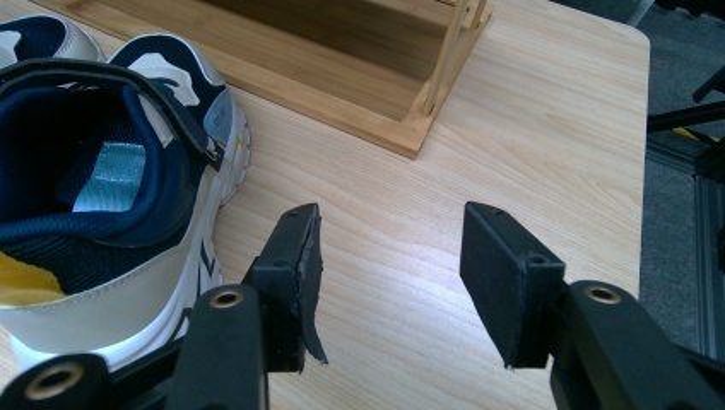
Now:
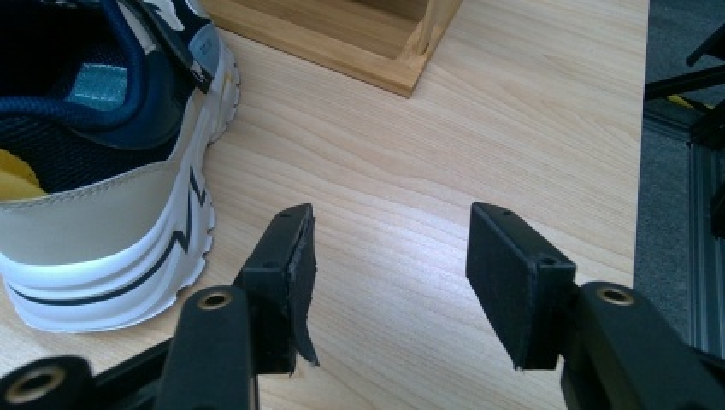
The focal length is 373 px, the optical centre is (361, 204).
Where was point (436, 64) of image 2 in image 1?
[442, 123]
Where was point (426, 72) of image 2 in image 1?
[432, 132]
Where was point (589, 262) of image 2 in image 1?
hidden
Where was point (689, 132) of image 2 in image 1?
[695, 164]
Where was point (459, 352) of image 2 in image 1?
out of view
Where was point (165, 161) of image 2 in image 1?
[177, 246]
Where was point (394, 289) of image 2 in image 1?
[396, 363]
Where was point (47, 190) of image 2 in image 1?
[67, 292]
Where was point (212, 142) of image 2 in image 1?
[222, 206]
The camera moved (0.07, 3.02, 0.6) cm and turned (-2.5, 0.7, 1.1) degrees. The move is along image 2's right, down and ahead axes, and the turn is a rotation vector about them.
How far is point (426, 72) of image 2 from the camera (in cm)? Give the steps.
In image 1: (432, 132)
Lens distortion: small
Corrected for the turn = (432, 132) rotated by (2.5, -0.7, -1.1) degrees = (426, 114)
Parallax in y = 114 - 72 = 42 px
Pixels from centre = 114 - 204 = -90 px
Depth = (focal length · move down - pixels from centre · move ahead) / parallax = (373 · 3.02 - (-90) · 0.6) / 42 = (1126.46 - (-54)) / 42 = 1180.46 / 42 = 28.1 cm
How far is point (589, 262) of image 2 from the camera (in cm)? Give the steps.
In image 1: hidden, so can't triangulate
Depth by eye ≈ 20.8 cm
